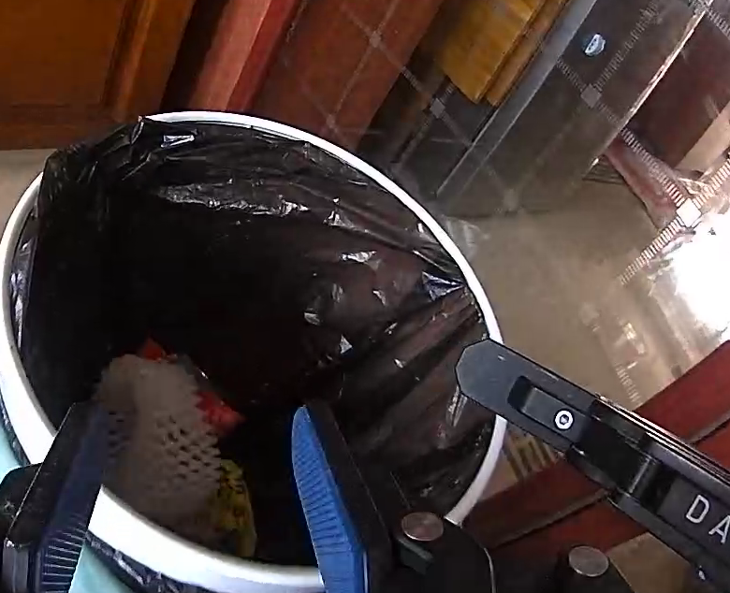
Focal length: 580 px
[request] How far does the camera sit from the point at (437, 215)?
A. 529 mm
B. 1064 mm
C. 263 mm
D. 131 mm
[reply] A. 529 mm
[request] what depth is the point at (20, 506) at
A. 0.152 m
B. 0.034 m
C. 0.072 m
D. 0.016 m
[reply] C. 0.072 m
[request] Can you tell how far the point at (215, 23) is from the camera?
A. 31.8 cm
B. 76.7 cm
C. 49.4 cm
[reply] B. 76.7 cm
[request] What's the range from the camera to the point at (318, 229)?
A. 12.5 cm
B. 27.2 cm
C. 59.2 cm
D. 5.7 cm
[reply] B. 27.2 cm
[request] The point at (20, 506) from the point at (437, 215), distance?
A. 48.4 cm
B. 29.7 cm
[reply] A. 48.4 cm
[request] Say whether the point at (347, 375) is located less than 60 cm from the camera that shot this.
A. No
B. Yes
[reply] B. Yes
